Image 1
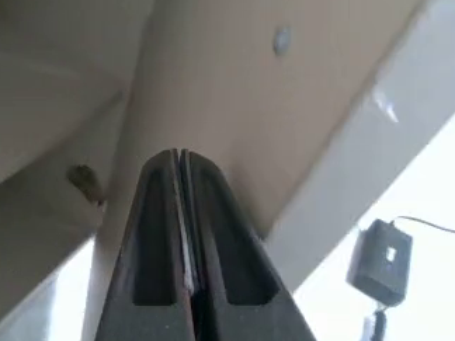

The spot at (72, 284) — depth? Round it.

74 cm.

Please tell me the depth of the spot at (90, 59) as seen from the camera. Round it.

50 cm.

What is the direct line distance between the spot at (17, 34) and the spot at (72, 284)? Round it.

42 cm.

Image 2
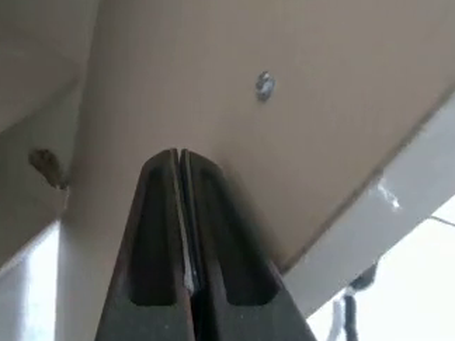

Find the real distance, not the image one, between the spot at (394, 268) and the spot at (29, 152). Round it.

80 cm.

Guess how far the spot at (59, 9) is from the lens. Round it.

46 cm.

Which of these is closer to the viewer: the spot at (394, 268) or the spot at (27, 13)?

The spot at (27, 13).

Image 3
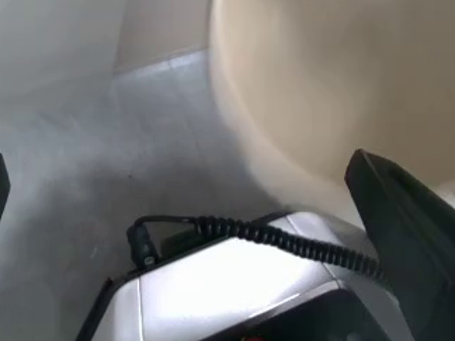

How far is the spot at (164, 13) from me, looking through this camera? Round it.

61 cm.

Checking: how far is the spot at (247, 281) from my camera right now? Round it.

49 cm.

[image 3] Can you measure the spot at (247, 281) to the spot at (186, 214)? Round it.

26 cm.

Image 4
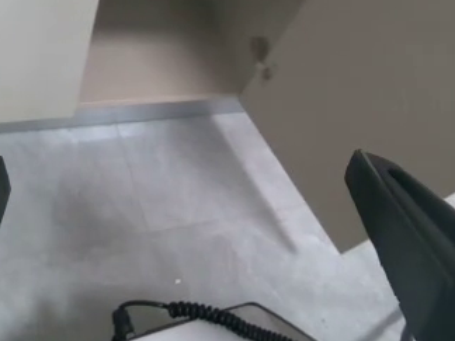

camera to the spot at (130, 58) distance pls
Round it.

94 cm.

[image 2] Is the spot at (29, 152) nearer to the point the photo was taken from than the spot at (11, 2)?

No.

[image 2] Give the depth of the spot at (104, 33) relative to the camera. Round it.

44 cm.

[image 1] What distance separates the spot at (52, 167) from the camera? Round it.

62 cm.

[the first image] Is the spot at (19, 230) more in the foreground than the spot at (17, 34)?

No.

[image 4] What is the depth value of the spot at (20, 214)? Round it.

82 cm.

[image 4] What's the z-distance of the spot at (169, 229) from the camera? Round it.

94 cm.

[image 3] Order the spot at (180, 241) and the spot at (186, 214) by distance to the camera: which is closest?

The spot at (180, 241).

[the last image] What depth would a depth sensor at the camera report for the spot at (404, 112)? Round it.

75 cm.

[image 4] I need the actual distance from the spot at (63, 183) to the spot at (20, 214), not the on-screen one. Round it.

11 cm.

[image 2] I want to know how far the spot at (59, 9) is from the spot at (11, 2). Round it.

6 cm.

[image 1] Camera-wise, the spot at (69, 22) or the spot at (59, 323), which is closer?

The spot at (69, 22).

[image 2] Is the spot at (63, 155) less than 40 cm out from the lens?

No.

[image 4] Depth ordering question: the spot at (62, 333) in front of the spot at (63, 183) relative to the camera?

Yes.

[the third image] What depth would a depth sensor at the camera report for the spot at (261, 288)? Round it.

50 cm.

